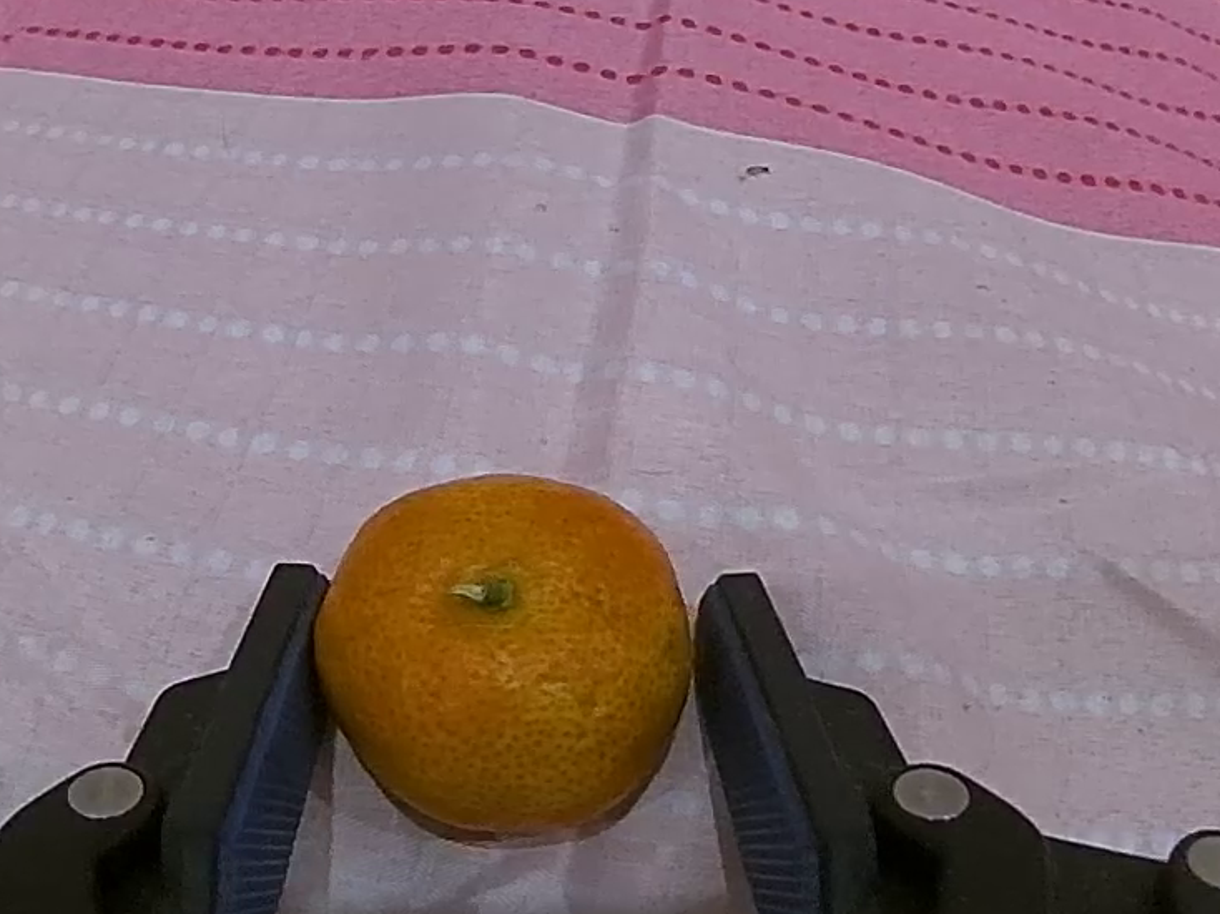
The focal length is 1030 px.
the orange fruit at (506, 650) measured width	3.9 centimetres
